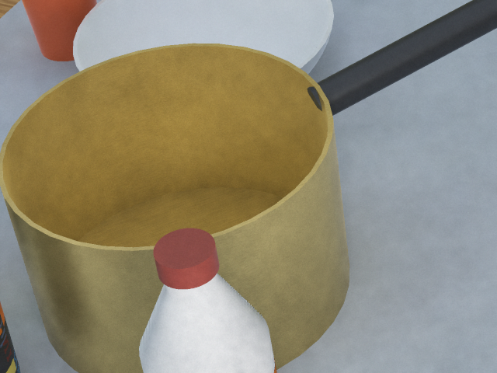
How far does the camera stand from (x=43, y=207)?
122.5cm

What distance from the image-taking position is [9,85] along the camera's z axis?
1429mm

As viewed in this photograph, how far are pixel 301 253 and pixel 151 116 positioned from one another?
0.184 m

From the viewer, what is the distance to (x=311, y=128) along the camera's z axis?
120.5cm

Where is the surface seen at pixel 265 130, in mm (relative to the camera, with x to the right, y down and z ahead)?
(11, -36, 1246)

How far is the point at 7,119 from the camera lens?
1395mm

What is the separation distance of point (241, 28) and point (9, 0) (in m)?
1.487

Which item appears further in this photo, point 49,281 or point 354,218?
point 354,218

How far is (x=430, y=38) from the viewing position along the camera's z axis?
1.176 meters

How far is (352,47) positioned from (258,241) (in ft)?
1.136

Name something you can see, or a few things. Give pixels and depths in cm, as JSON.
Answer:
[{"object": "pot", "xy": [199, 169], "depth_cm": 128.4}]

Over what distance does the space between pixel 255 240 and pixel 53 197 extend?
19.6 cm

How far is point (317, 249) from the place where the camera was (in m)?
1.135

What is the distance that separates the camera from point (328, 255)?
3.772 ft

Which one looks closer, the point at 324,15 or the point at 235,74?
the point at 235,74

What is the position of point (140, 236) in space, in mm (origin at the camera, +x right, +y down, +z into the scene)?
(-69, 32, 1263)

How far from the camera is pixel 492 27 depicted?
118.5 cm
